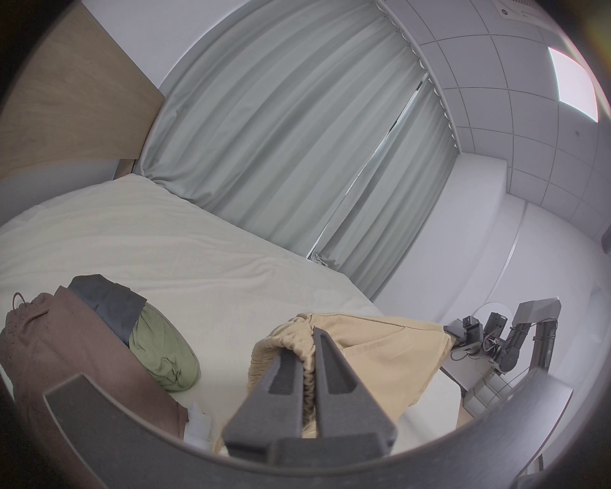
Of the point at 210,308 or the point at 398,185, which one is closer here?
the point at 210,308

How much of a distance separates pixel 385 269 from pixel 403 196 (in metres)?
0.916

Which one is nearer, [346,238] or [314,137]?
[314,137]

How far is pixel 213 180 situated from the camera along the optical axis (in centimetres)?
88.2

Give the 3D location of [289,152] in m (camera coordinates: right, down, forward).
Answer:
(-0.106, -0.618, 1.016)

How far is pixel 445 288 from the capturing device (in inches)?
66.82

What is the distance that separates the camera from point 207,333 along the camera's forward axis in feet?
0.952

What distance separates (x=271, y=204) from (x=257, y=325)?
89.2 centimetres

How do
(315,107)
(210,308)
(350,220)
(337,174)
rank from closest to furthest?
(210,308) → (315,107) → (337,174) → (350,220)

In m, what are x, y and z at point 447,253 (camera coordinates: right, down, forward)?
(1.868, 0.109, 1.752)

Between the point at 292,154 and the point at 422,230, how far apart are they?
6.559ft

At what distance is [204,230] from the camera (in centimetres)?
70.2

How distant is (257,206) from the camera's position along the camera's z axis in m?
1.104

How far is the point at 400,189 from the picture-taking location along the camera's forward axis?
155.6 centimetres

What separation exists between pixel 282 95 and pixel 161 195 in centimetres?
93.1

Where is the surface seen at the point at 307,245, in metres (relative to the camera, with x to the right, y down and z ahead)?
(0.018, 0.003, 1.414)

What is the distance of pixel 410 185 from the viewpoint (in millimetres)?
1578

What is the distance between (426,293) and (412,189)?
1323 mm

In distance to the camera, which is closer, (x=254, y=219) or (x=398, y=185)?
(x=254, y=219)

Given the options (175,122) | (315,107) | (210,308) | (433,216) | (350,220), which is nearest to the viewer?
(210,308)

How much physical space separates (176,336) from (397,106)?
2.043 meters

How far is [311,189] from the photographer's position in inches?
47.06

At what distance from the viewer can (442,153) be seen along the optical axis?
1.600 m
